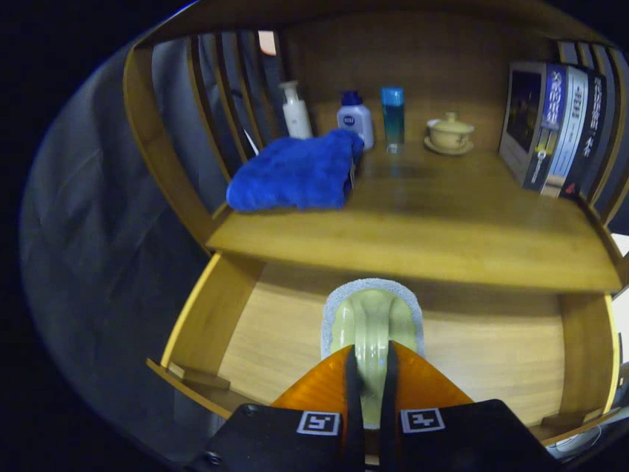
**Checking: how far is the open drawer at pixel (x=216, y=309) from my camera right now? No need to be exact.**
12 inches

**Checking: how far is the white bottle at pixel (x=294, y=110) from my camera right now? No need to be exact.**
16 inches

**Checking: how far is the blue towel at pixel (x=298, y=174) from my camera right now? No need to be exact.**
12 inches

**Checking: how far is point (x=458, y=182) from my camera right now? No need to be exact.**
11 inches

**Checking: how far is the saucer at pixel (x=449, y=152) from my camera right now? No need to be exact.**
14 inches

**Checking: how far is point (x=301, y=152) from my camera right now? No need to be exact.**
14 inches

